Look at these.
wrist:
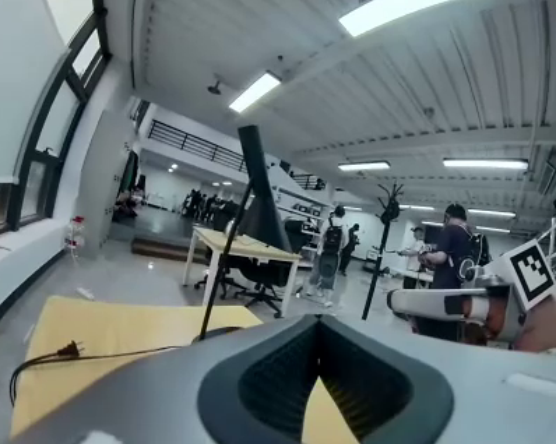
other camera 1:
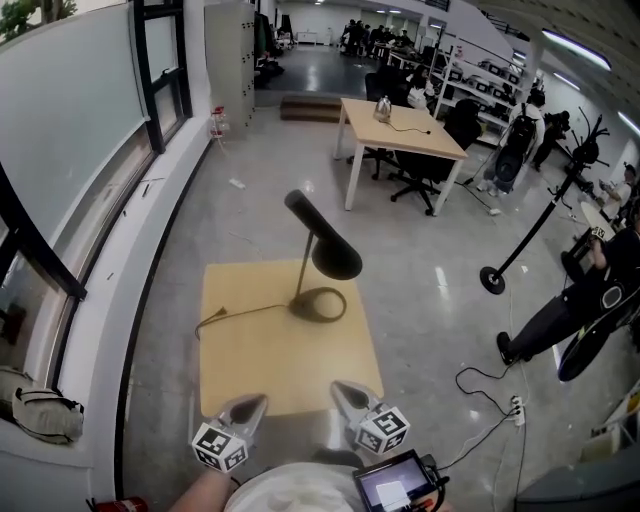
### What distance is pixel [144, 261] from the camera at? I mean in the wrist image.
Depth: 2.94 m.

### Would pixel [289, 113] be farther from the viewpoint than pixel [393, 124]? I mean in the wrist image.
Yep.

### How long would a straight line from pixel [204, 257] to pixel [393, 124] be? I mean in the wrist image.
~3.83 m

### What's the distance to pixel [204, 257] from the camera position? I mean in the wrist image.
About 3.79 m.

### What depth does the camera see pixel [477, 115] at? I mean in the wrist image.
That's 1.65 m.

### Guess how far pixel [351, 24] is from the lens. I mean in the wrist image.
About 1.06 m.

